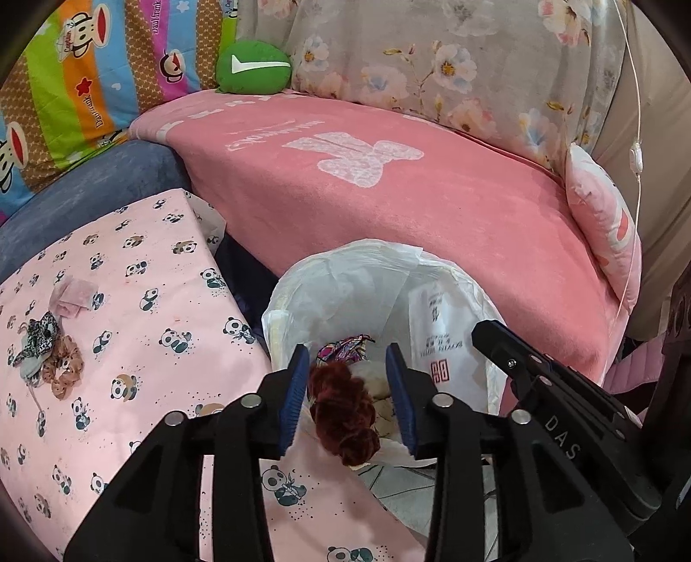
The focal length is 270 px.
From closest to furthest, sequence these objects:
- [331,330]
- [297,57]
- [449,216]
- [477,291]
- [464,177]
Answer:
[477,291] < [449,216] < [331,330] < [464,177] < [297,57]

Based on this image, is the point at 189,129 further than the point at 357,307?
Yes

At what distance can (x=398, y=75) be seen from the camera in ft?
2.39

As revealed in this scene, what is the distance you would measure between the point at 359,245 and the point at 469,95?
29.92 inches

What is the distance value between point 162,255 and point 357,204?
278 millimetres

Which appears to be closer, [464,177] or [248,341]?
[248,341]

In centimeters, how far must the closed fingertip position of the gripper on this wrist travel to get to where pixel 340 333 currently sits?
29.5

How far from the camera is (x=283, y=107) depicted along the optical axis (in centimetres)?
71.8

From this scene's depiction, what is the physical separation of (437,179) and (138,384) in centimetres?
54.0

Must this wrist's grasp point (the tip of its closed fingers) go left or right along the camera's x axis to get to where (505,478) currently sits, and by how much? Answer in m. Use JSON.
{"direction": "right", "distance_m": 0.046}

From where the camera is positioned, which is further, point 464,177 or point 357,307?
point 464,177

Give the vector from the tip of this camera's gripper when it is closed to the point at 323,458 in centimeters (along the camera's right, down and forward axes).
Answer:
(-1.8, 10.4, 4.3)

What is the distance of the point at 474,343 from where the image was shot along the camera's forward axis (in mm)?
147

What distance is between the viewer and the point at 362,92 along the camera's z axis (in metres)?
0.86

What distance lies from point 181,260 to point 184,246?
0.03m

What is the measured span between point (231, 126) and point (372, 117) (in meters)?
0.42

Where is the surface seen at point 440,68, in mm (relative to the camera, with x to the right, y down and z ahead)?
(311, -702, 633)

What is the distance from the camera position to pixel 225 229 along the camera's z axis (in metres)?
0.59

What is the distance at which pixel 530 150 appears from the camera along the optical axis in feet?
2.12

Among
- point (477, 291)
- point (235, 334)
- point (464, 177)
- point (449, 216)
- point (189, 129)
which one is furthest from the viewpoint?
point (189, 129)

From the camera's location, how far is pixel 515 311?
300 millimetres

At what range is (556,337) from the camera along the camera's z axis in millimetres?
274

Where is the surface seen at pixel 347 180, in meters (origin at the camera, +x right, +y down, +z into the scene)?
(0.002, -0.153, 0.387)

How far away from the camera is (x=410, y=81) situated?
2.376ft

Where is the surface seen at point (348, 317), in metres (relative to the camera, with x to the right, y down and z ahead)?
(0.004, 0.056, 0.406)

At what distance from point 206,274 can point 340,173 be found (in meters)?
0.25

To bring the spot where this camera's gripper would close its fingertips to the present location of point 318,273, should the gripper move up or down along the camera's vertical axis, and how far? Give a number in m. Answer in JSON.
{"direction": "up", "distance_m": 0.044}
